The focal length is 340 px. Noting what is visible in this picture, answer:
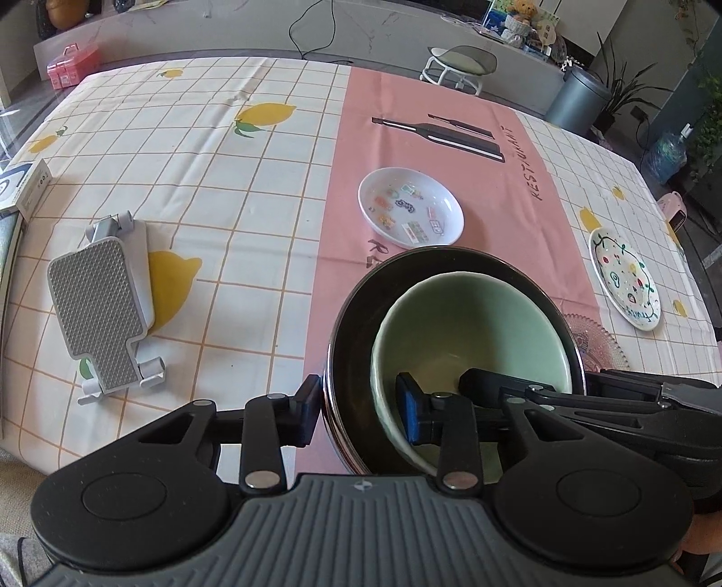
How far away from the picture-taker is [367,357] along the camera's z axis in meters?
0.140

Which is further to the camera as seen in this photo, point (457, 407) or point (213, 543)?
point (457, 407)

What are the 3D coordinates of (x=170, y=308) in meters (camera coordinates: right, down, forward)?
(-0.137, 0.005, 0.214)

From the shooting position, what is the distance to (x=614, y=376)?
0.145m

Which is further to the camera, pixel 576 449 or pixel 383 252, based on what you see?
pixel 383 252

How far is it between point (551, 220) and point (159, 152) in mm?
449

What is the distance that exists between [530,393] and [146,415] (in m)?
0.219

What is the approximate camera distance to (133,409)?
0.176m

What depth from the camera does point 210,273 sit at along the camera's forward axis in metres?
0.233

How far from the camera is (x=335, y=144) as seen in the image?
1.080 feet

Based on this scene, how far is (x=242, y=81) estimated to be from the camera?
37.2cm

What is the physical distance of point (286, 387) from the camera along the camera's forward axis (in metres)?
0.207

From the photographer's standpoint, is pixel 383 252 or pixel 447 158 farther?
pixel 447 158

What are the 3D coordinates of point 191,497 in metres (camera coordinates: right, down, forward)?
(-0.033, 0.038, 0.051)

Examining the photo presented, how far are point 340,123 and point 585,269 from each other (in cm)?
32.8

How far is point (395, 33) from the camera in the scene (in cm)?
119.9

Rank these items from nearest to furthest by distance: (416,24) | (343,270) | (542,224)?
(343,270)
(542,224)
(416,24)

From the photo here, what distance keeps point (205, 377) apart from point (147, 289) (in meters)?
0.079

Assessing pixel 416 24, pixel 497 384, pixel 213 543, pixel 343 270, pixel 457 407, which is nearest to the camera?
pixel 213 543

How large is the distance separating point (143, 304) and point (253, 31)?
5.413 feet

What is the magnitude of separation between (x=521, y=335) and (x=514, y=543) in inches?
5.28

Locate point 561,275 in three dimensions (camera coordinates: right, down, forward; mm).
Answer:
(207, -27, 307)

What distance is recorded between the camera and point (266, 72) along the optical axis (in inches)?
15.46
